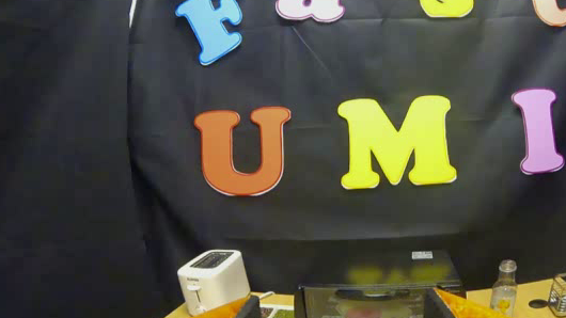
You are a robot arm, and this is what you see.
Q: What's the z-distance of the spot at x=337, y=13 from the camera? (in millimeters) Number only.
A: 996
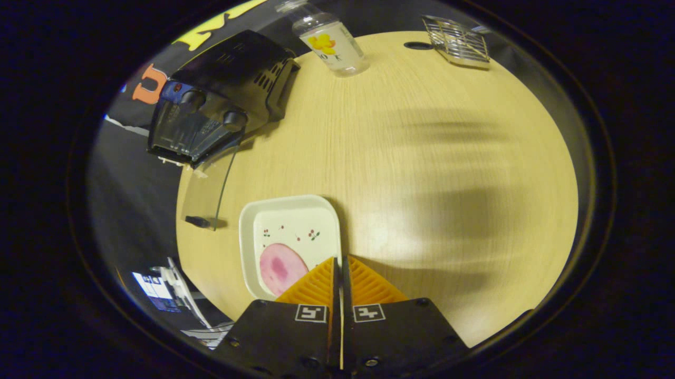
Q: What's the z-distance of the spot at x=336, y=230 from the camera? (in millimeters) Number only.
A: 141
